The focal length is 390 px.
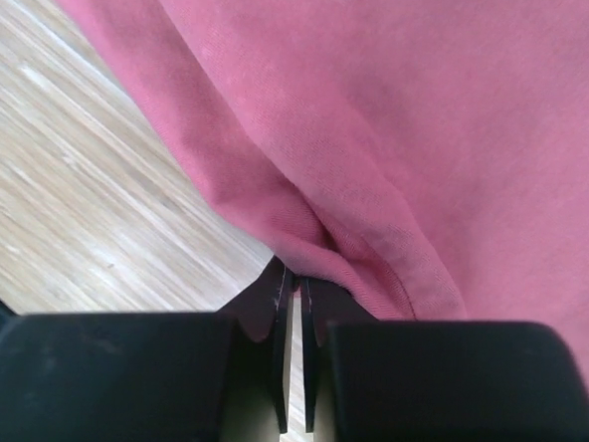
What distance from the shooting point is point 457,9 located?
11.1cm

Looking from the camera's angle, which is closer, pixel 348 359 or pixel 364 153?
pixel 348 359

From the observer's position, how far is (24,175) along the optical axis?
175 mm

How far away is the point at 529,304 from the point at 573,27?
3.46 inches

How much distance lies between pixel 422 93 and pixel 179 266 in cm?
11.8

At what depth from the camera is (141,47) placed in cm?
13.1

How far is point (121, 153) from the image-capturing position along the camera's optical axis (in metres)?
0.158

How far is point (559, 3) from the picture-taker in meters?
0.105

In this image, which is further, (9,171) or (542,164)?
(9,171)

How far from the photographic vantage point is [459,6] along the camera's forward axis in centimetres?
11.1

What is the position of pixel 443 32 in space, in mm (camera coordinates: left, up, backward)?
(-45, 57, -114)

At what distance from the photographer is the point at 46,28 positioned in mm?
148

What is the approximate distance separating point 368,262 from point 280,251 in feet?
0.097

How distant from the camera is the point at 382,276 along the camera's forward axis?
0.419 feet

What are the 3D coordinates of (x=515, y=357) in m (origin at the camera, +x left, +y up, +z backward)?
(-0.019, -0.012, -0.032)

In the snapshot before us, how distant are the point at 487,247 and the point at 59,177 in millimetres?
175

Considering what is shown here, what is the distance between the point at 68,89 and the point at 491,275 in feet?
0.574

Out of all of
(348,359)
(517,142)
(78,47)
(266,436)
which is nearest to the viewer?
(348,359)

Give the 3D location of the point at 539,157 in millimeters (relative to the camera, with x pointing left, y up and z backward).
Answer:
(-77, 20, -119)

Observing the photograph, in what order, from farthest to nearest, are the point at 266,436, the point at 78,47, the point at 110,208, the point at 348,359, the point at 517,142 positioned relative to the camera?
1. the point at 110,208
2. the point at 78,47
3. the point at 517,142
4. the point at 266,436
5. the point at 348,359

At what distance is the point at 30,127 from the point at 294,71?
0.120 metres

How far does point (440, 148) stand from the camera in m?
0.124

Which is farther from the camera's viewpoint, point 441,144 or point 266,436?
point 441,144
